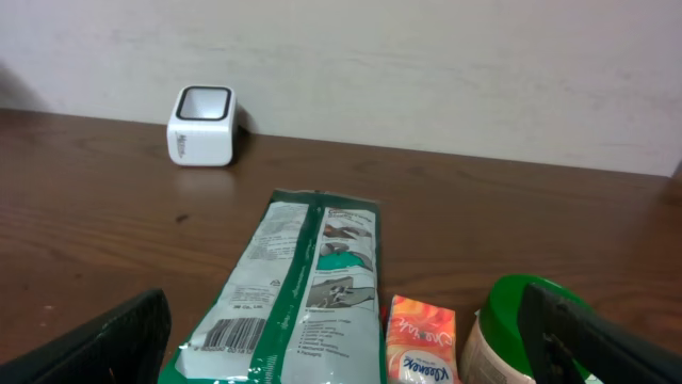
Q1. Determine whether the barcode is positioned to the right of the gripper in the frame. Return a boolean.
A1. false

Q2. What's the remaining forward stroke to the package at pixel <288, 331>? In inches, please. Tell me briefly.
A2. 4.0 inches more.

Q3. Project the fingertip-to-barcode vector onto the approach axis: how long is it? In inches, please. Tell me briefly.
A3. Approximately 3.8 inches.

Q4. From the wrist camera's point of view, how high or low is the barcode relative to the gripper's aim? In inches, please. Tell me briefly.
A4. Offset is 4.5 inches down.

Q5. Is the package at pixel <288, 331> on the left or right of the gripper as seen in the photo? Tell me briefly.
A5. Left for the package at pixel <288, 331>.

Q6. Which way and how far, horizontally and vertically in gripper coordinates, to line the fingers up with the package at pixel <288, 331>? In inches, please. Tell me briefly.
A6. Shift 1.4 inches left and 4.5 inches down.

